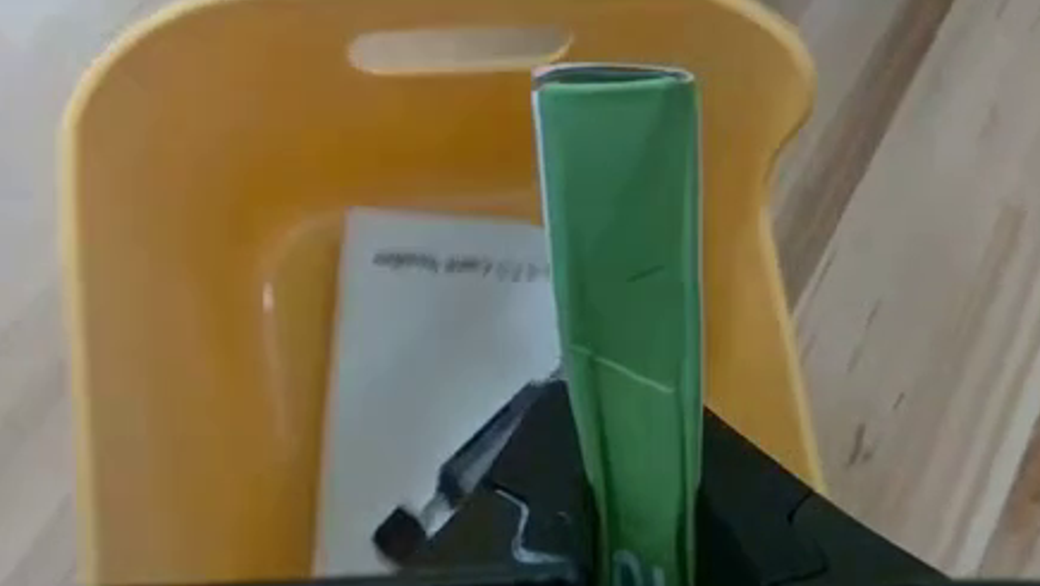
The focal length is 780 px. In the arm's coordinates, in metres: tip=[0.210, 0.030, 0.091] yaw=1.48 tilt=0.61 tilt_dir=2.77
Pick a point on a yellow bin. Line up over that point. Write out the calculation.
Yellow bin: at (237, 135)
Going straight down, the gripper lands at: (536, 459)
Offset right in the picture ≈ -0.075 m
Offset up in the picture ≈ 0.069 m
Picture right, in the arm's axes = (cos(yaw), sin(yaw)) = (cos(1.48), sin(1.48)) = (0.091, 0.996)
Picture up, in the arm's axes = (-sin(yaw), cos(yaw)) = (-0.996, 0.091)
Move = offset right × picture right + offset up × picture up = -0.075 × (0.091, 0.996) + 0.069 × (-0.996, 0.091) = (-0.076, -0.068) m
Goal = tip + move = (0.210, 0.030) + (-0.076, -0.068) = (0.134, -0.038) m
Distance to move = √((-0.076)² + (-0.068)²) = 0.102 m
Lined up before moving (within 0.02 m)? 0.102 ≥ 0.02, so no
